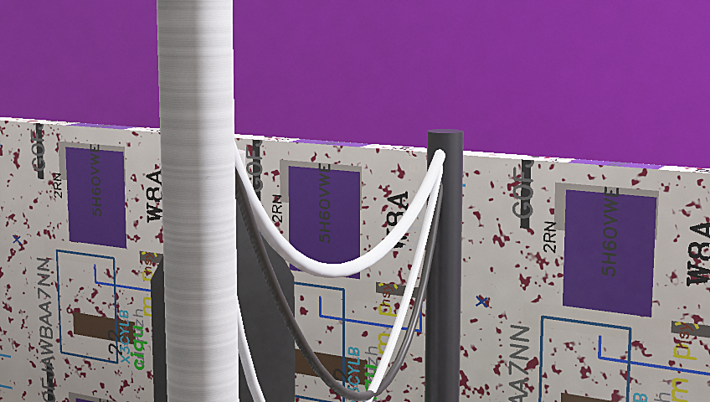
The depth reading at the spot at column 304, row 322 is 102.6 cm.
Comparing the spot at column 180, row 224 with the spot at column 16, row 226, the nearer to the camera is the spot at column 180, row 224.
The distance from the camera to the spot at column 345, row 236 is 99.5 cm.
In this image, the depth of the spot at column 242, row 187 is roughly 48.0 cm.
